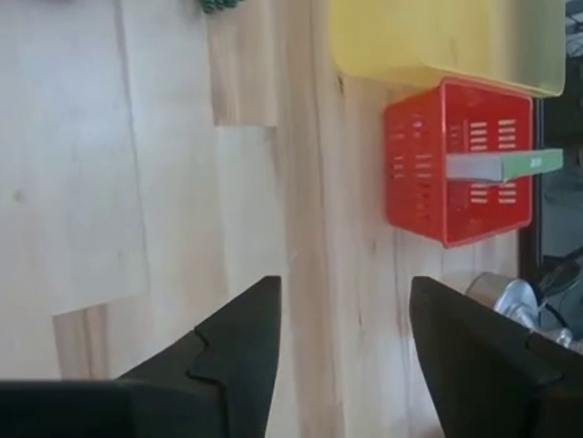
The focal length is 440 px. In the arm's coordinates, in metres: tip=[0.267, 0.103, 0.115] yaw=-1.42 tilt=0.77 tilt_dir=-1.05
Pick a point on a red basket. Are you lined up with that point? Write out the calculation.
Red basket: pixel (465, 117)
Spot straight below the gripper: (136, 231)
Error right in the picture ≈ 0.306 m
Error up in the picture ≈ 0.078 m
Picture right, in the arm's axes = (cos(yaw), sin(yaw)) = (cos(-1.42), sin(-1.42)) = (0.150, -0.989)
Picture up, in the arm's axes = (-sin(yaw), cos(yaw)) = (0.989, 0.150)
Move = error right × picture right + error up × picture up = 0.306 × (0.150, -0.989) + 0.078 × (0.989, 0.150) = (0.123, -0.291) m
Target = tip + move = (0.267, 0.103) + (0.123, -0.291) = (0.390, -0.188) m
Distance to move = √(0.123² + (-0.291)²) = 0.316 m
Lined up (within 0.02 m)? 0.316 ≥ 0.02, so no
